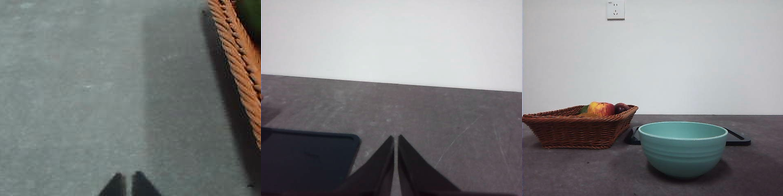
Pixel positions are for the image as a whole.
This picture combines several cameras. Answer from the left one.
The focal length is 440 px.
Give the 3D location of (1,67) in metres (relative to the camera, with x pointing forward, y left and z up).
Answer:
(0.412, 0.120, 0.029)

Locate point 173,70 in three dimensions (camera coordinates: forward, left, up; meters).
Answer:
(0.380, -0.037, 0.023)

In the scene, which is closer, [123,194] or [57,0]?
[123,194]

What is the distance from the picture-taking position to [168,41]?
42.2 centimetres

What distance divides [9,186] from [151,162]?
0.304 feet

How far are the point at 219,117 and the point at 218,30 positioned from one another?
6.3 cm

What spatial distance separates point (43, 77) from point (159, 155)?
0.14m

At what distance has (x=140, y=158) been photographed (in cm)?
29.7

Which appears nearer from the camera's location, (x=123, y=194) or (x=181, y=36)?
(x=123, y=194)

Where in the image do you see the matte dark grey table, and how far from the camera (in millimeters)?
(26, 98), 365 millimeters

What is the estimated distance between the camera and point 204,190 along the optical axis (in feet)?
0.89

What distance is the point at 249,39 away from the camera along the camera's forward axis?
14.03 inches

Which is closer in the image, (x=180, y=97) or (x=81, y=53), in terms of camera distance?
(x=180, y=97)

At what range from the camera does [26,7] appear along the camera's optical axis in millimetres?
523

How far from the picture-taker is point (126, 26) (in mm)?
458

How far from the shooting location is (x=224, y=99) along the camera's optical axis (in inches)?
13.40

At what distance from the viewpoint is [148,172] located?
0.939ft

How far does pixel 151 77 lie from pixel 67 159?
11.1cm
